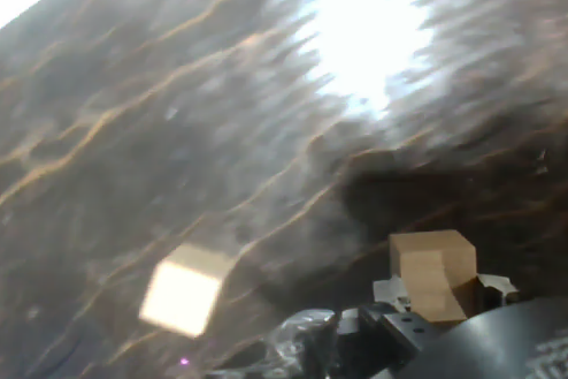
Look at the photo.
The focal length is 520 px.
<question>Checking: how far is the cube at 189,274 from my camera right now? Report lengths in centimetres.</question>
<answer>Approximately 24.5 cm.</answer>
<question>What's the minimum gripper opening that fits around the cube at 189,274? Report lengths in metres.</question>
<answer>Close to 0.032 m.</answer>
